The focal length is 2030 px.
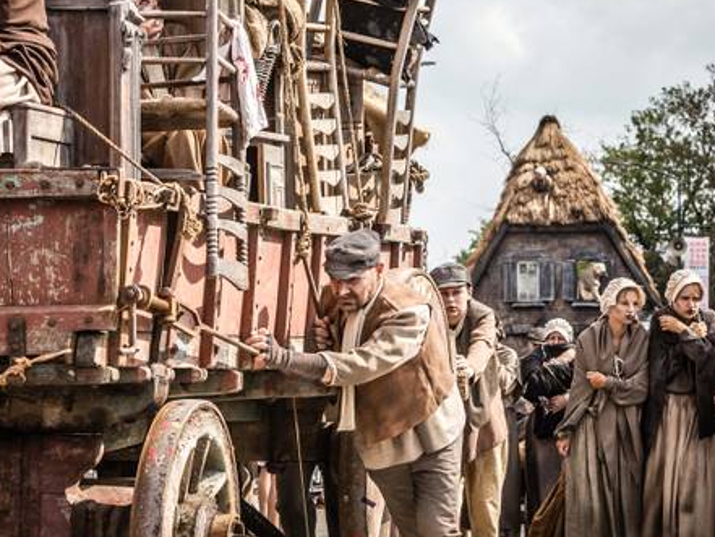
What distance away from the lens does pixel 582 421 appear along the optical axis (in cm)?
1214

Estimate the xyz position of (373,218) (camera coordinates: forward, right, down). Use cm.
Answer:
(1040, 8, -26)

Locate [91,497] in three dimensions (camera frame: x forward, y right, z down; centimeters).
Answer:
(707, -93, 80)

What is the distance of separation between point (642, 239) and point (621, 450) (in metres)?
55.6

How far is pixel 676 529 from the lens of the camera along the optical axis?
11858mm

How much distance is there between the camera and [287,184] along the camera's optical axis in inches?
388

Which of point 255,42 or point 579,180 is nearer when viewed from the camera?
point 255,42

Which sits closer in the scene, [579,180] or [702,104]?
[579,180]

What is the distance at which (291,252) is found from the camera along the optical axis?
29.1ft

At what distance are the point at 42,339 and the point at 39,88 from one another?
1010 mm

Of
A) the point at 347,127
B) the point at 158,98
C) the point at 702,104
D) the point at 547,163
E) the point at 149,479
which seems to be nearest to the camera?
the point at 149,479

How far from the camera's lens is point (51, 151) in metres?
7.21

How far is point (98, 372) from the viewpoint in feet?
21.6

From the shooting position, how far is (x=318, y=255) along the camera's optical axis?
936 cm

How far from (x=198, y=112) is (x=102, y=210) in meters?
1.46

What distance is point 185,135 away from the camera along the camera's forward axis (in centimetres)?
864

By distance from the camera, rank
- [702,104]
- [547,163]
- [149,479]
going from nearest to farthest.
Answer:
1. [149,479]
2. [547,163]
3. [702,104]

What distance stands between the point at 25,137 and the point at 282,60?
2898mm

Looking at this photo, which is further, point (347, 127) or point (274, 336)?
point (347, 127)

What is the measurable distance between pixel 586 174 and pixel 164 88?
113ft

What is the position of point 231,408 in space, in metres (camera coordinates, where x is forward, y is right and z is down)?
(9.51, -0.59, 0.66)

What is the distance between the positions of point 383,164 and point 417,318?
7.96 feet

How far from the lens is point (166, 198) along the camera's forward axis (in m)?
7.00
